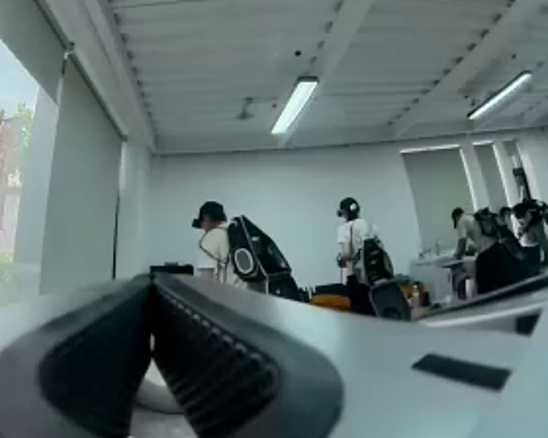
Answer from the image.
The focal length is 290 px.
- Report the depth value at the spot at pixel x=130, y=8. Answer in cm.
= 157.4
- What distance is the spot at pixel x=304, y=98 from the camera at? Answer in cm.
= 272.9
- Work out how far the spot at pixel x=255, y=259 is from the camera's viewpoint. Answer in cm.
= 174.0
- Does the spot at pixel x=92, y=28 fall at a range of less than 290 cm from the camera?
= Yes
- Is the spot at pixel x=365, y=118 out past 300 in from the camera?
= No
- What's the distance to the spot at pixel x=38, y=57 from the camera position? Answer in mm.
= 1078
